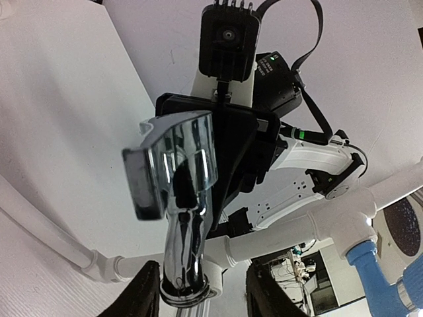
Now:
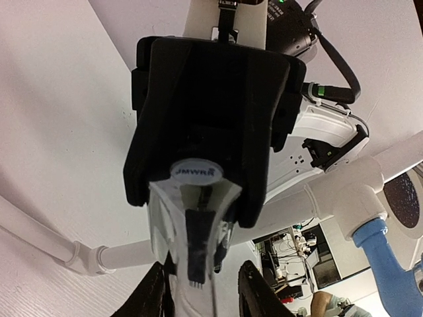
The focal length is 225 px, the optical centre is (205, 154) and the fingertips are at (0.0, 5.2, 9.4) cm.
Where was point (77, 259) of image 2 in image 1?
[94, 267]
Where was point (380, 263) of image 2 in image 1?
[369, 279]
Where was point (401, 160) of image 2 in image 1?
[393, 191]
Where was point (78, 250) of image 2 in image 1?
[96, 258]
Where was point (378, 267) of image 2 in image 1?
[367, 281]
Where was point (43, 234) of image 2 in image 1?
[65, 241]
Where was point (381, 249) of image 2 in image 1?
[370, 267]
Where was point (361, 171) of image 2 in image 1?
[356, 200]
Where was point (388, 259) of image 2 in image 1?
[376, 275]
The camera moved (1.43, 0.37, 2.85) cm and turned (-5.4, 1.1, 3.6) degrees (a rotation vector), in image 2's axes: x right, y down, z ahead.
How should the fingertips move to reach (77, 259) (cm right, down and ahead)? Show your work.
In image 1: (94, 267)
Lens distortion: too large to triangulate
Depth ~ 19.9 cm
Right of the camera ~ -13.9 cm
Down from the camera ~ 11.5 cm
Offset = (right, down, depth) - fingertips = (-13.9, 11.5, 19.9) - (0.0, 5.2, 9.4) = (-13.9, 6.3, 10.5) cm
Is that point where the fingertips would close? no
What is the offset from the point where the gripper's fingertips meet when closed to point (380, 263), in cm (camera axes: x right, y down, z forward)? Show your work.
In image 1: (369, 279)
Lens distortion: too large to triangulate
Depth ~ 10.7 cm
Right of the camera ~ 11.7 cm
Down from the camera ~ 7.3 cm
Offset = (right, down, depth) - fingertips = (11.7, 7.3, 10.7) - (0.0, 5.2, 9.4) = (11.7, 2.1, 1.3) cm
Is that point where the fingertips would close? no
